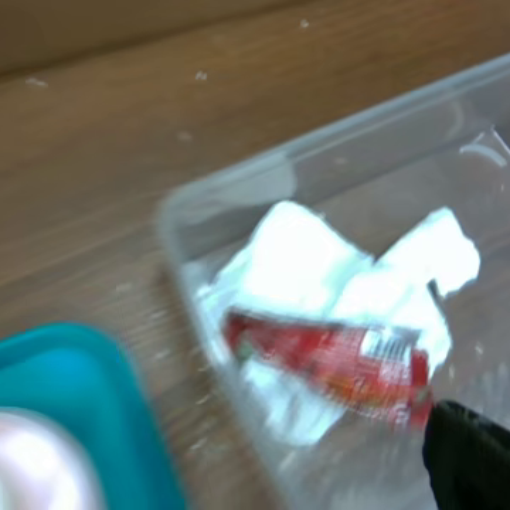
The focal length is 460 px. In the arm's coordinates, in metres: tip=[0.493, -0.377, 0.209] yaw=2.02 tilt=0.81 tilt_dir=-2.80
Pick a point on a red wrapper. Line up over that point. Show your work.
Red wrapper: pixel (327, 360)
Going straight down, the gripper lands at: (168, 420)
Error right in the image ≈ 0.094 m
Error up in the image ≈ 0.034 m
Image right, in the arm's axes = (cos(yaw), sin(yaw)) = (cos(2.02), sin(2.02)) = (-0.434, 0.901)
Image up, in the arm's axes = (-sin(yaw), cos(yaw)) = (-0.901, -0.434)
Move = error right × image right + error up × image up = 0.094 × (-0.434, 0.901) + 0.034 × (-0.901, -0.434) = (-0.071, 0.070) m
Target = tip + move = (0.493, -0.377) + (-0.071, 0.070) = (0.422, -0.307) m
Distance to move = √((-0.071)² + 0.070²) = 0.100 m
Lined up already (within 0.02 m)? 0.100 ≥ 0.02, so no
